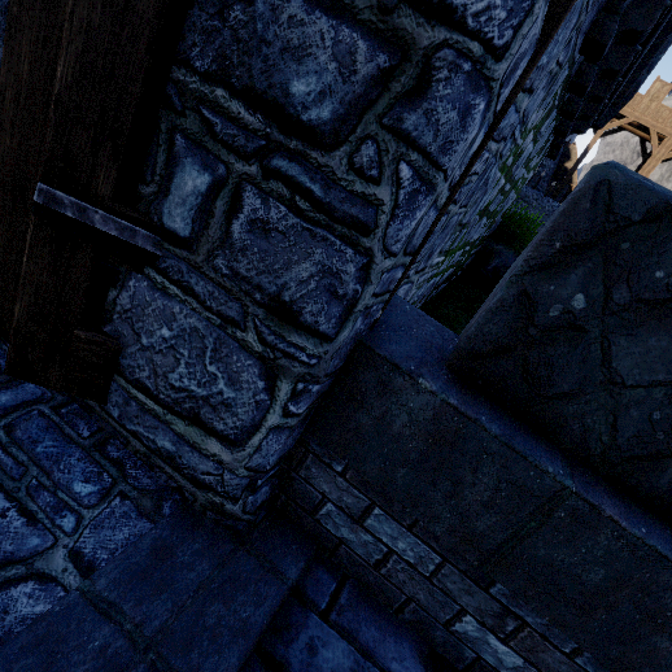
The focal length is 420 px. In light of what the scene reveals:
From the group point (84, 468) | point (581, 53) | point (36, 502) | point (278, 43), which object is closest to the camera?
point (278, 43)

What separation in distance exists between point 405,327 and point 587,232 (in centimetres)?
86

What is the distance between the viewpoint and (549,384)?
5.56 ft

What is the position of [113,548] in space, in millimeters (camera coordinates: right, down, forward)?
(-843, 805, 1557)

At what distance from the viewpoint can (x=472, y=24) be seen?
3.47ft

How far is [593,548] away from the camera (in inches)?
58.7

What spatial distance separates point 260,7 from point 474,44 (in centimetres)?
64

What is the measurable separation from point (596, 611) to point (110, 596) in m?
1.77

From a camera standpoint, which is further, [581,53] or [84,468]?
[581,53]

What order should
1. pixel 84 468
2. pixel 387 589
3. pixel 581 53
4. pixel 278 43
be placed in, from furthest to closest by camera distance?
pixel 581 53 > pixel 387 589 > pixel 84 468 > pixel 278 43

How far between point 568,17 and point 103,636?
3.61 m

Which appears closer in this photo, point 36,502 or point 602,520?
point 602,520

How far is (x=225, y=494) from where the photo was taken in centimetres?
177

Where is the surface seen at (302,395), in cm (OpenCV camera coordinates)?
(-13, 23, 156)

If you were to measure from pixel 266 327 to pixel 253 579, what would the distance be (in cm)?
107

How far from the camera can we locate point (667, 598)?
1427 millimetres

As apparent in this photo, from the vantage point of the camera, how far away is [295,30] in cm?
122

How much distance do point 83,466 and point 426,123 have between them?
1.86 m

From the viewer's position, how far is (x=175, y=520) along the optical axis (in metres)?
1.75

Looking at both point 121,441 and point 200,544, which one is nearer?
point 200,544

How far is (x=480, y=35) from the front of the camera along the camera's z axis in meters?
1.06

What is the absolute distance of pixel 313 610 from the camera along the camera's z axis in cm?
175

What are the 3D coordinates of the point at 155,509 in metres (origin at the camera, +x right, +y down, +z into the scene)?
(-0.78, 0.74, 1.76)
